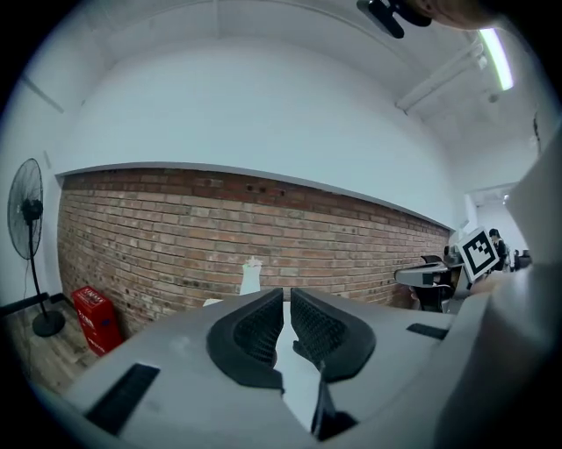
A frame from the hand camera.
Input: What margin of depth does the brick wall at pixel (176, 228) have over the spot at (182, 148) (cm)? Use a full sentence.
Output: The depth of the brick wall at pixel (176, 228) exceeds that of the spot at (182, 148) by 10.3 cm.
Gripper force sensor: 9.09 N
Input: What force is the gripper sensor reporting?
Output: 9.09 N
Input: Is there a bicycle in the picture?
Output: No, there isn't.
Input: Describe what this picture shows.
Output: A fisheye view from a gripper with dark ribbed fingers shows a room with a brick and white wall, a black standing fan, a red box on the floor and a black-and-white marker on the right.
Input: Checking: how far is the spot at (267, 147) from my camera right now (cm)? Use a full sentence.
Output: From the viewpoint of this photo, the spot at (267, 147) is 62.6 cm away.
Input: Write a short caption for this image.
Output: A gripper's wide-angle view of a room with a brick wall and a standing fan.
